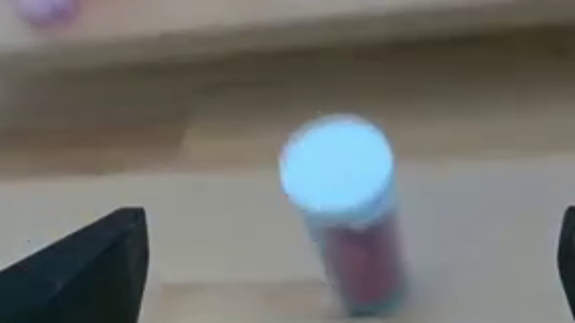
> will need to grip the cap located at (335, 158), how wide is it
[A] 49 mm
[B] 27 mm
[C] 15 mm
B
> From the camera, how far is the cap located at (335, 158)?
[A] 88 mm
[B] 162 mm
B
